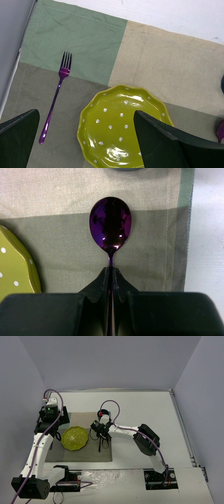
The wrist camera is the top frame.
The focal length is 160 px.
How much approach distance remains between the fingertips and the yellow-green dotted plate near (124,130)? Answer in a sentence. Looking down the gripper's axis, the fingertips are behind the yellow-green dotted plate near (124,130) by 7.4 centimeters.
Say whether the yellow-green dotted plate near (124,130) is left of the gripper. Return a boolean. false
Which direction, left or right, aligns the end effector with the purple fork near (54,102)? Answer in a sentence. To grasp the purple fork near (54,102), the jaws have to slide left.
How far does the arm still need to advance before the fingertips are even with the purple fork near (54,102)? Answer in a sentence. Only counting the approach direction, the purple fork near (54,102) is forward of the fingertip plane by 13.1 centimeters.
